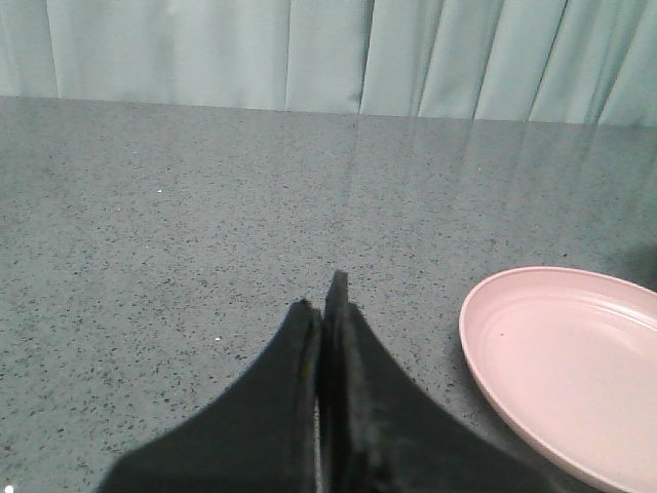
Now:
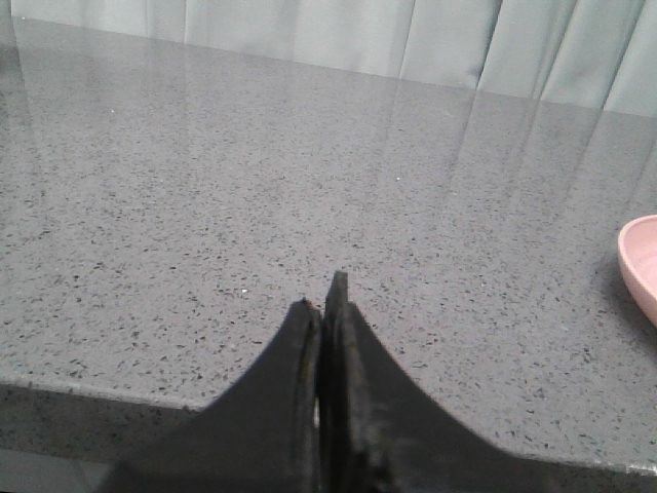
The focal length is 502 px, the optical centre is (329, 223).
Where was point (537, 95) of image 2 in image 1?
[414, 112]
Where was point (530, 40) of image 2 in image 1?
[401, 63]
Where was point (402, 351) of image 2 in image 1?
hidden
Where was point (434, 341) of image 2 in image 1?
hidden
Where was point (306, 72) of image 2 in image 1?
[191, 119]
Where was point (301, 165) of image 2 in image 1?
[187, 258]
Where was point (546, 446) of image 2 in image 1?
out of view
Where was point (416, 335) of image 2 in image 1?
hidden
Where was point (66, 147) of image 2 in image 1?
out of view
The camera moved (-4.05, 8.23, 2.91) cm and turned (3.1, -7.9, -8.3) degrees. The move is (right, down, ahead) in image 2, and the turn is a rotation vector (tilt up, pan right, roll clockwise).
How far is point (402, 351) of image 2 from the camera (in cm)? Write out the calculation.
Match in image 1: hidden, so can't triangulate
Depth ~ 22.0 cm
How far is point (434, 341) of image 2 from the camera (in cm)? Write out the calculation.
Match in image 1: hidden, so can't triangulate
Depth ~ 23.0 cm
